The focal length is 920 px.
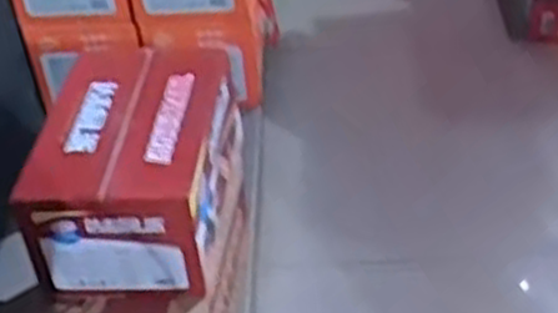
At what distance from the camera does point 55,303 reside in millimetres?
1488

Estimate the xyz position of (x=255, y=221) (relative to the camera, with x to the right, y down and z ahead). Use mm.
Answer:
(-53, 145, 2062)

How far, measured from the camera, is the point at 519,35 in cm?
280.5

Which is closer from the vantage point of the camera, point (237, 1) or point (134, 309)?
point (134, 309)

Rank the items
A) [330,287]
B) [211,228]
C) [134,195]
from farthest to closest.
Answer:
[330,287]
[211,228]
[134,195]

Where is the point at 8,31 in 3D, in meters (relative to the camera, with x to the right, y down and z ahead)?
(-0.601, -0.278, 2.059)

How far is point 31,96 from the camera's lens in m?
2.15

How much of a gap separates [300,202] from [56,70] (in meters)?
0.66

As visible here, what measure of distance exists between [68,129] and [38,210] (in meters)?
0.18

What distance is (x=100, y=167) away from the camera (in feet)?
4.61

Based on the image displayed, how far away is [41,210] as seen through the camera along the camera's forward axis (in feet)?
4.51

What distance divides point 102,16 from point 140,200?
0.88 meters

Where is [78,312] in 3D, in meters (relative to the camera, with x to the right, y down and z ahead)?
(-0.314, 0.244, 1.461)

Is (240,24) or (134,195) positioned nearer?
(134,195)

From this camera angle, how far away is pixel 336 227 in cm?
205.3

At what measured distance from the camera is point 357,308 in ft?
6.79

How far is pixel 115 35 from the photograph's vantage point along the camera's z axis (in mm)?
2135

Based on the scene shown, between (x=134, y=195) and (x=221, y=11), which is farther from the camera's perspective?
(x=221, y=11)

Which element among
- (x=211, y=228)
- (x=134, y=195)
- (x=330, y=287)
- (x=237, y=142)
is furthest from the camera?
(x=330, y=287)

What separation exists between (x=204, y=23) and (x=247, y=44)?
0.379 feet

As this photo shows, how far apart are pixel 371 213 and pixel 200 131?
638 millimetres

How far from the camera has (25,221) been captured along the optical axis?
1399 millimetres

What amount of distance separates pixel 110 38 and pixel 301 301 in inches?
29.46
